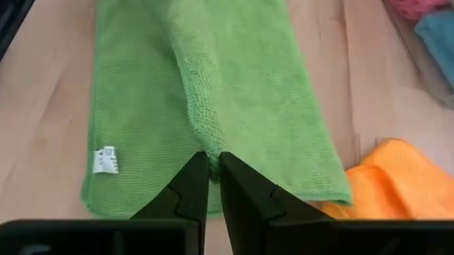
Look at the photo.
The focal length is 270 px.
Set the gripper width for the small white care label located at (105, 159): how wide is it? In reality, the small white care label located at (105, 159) is 1.8 cm wide.
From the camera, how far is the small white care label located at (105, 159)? The small white care label located at (105, 159) is at a depth of 21.5 cm.
